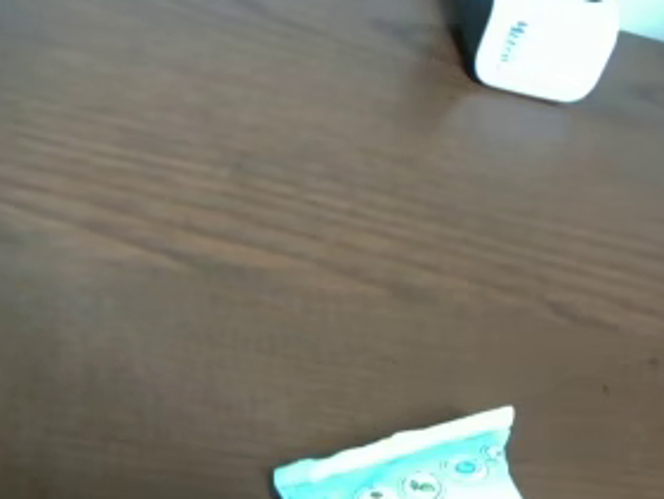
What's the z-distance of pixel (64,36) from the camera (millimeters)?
Roughly 392 millimeters

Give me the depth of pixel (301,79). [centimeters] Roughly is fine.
Roughly 43 centimeters

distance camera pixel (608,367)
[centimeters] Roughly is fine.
Roughly 34 centimeters

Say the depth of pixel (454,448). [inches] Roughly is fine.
Roughly 10 inches

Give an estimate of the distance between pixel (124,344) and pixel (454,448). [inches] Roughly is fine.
Roughly 5 inches

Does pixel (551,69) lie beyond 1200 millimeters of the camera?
Nope

